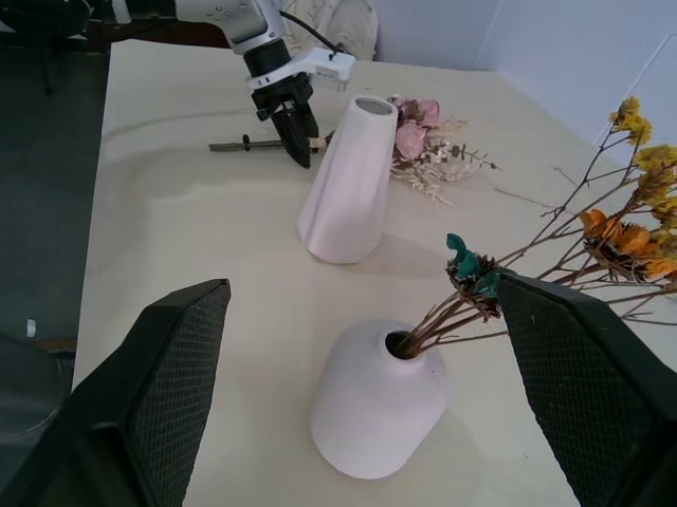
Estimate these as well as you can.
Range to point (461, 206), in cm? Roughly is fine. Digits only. 50
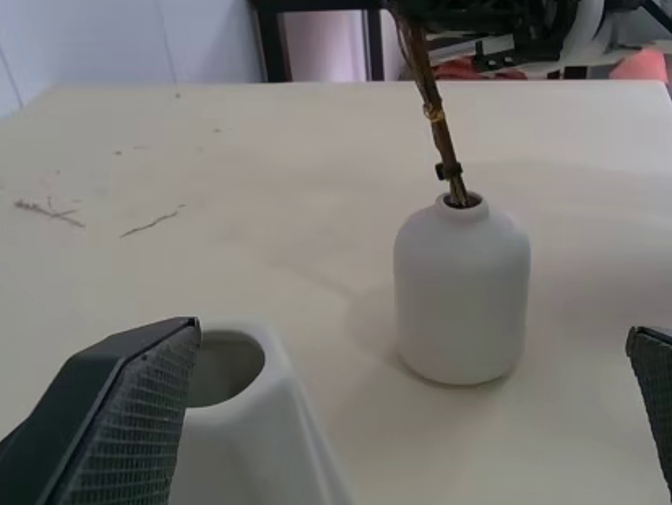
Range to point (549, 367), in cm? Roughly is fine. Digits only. 33
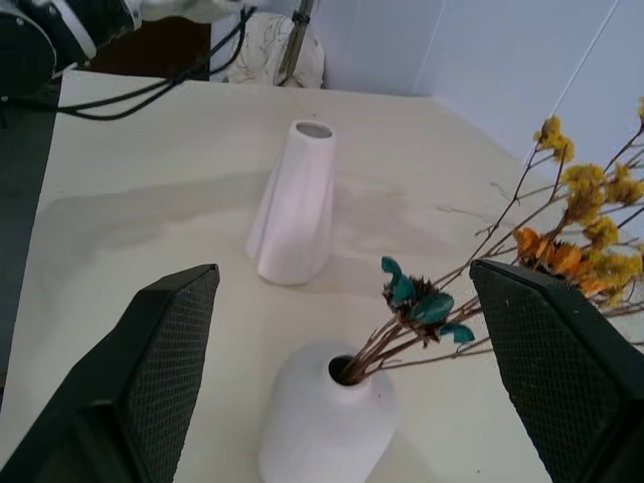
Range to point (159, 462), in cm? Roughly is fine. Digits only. 7
